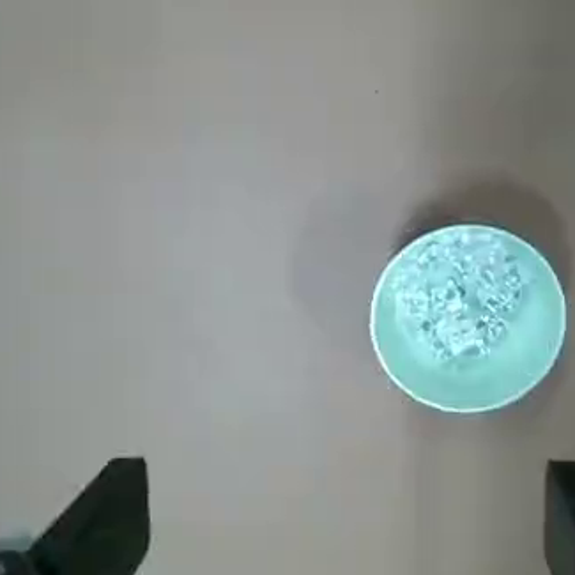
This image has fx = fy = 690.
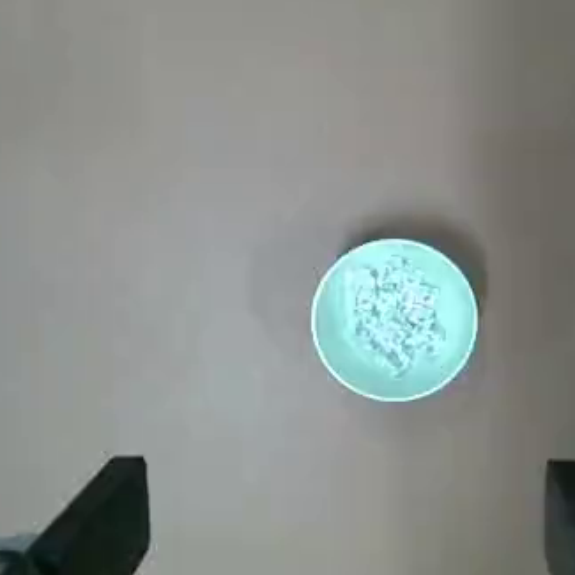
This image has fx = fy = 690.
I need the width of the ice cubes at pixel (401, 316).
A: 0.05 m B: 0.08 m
B
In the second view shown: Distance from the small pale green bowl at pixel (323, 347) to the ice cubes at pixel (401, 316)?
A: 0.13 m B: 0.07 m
B
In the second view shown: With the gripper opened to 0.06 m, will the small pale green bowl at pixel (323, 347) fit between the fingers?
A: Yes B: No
B
